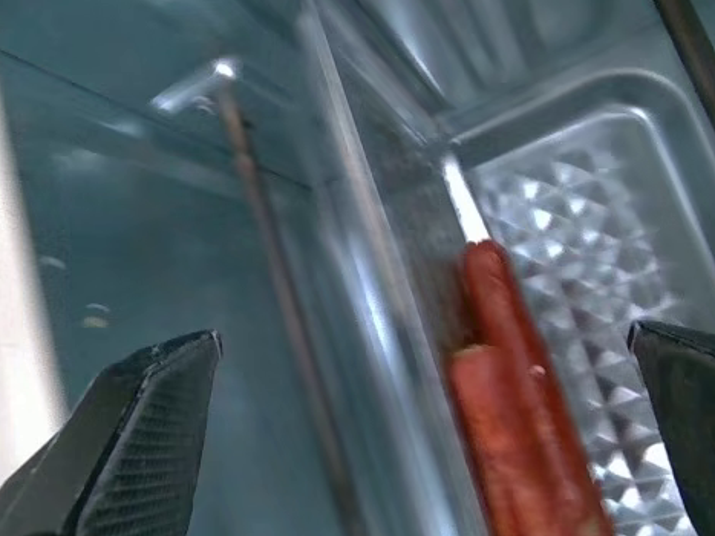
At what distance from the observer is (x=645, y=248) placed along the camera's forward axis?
1.038ft

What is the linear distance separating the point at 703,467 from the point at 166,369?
73 mm

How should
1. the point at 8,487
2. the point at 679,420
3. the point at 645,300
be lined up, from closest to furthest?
1. the point at 8,487
2. the point at 679,420
3. the point at 645,300

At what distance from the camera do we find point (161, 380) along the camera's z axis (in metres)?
0.077

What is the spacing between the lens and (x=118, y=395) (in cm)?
7.2

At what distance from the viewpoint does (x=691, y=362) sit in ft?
0.275

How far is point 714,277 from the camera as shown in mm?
296

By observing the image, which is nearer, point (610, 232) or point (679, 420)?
point (679, 420)

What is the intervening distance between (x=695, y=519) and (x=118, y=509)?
77 millimetres

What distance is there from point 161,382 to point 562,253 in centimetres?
29.0

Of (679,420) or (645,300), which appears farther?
(645,300)

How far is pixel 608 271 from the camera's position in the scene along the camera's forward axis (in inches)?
12.66

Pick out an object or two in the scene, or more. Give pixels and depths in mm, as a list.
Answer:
- sausage tray (596, 334): 316 mm

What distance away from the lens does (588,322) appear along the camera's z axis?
31.9cm

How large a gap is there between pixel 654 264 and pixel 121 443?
0.306 metres

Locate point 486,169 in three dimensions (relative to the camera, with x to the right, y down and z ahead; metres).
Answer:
(0.073, -0.056, 0.348)

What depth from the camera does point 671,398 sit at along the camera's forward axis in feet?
0.291

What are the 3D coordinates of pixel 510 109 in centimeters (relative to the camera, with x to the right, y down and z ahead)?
(8.3, -8.6, 33.4)
